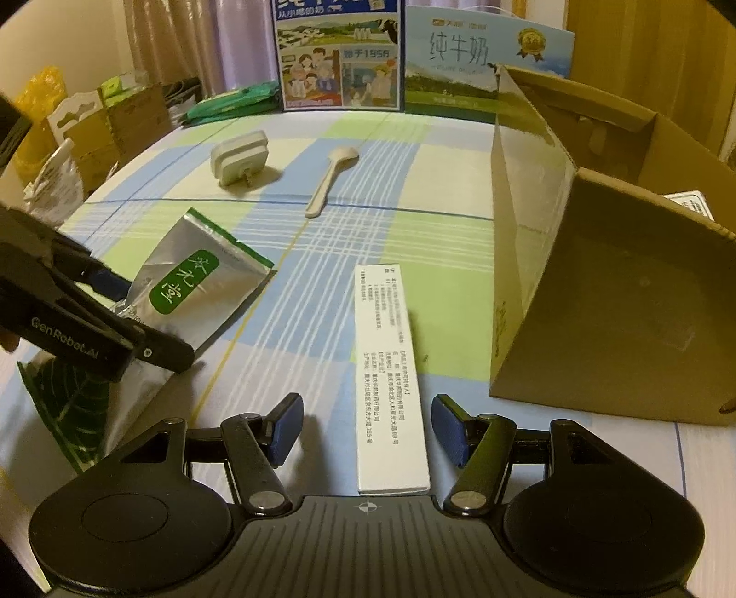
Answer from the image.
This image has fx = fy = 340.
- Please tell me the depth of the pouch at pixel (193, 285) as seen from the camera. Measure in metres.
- Its depth is about 0.198 m.
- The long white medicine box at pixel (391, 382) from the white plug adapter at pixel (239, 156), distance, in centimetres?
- About 30.2 cm apart.
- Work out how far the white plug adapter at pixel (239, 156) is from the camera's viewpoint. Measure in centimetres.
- Looks like 31.3 cm.
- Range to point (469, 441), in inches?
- It's 3.7 in away.
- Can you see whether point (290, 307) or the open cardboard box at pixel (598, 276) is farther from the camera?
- Point (290, 307) is further.
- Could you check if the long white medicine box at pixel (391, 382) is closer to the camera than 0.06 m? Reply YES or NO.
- NO
